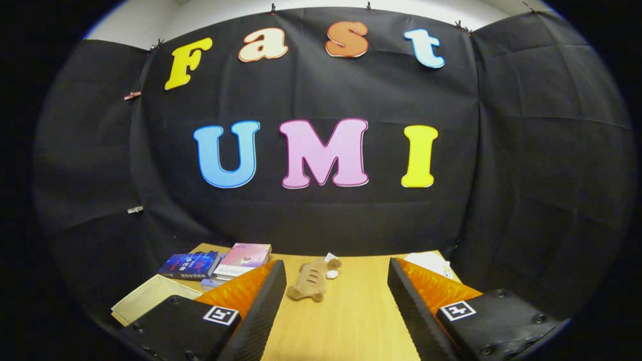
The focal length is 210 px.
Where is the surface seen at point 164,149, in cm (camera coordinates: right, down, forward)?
(-89.7, -19.6, 93.6)

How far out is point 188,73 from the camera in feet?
2.768

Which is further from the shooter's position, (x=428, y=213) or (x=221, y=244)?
(x=221, y=244)

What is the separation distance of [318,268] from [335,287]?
0.100 m

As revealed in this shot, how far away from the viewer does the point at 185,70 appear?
33.23 inches

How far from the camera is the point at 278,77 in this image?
2.683 ft

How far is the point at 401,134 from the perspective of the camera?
820mm

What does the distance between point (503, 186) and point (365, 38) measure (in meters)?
1.028

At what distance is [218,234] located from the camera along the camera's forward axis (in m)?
1.032

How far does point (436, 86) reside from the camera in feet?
2.523

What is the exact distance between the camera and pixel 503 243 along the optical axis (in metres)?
0.638

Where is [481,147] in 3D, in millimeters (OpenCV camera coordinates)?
(771, -184, 788)

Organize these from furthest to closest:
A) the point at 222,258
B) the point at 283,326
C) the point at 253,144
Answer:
the point at 253,144
the point at 222,258
the point at 283,326

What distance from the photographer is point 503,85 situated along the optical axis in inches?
23.83

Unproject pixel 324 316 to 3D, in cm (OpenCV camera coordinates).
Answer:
(0.0, 44.6, 47.9)

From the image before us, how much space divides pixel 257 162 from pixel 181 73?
814mm

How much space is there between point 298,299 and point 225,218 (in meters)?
0.610

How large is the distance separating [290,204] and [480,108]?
1081mm

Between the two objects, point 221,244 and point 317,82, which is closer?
point 317,82

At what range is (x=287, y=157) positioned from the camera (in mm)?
872

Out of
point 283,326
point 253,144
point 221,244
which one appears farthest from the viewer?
point 221,244

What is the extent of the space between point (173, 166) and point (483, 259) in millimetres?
1712

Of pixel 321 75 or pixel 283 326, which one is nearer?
pixel 283 326
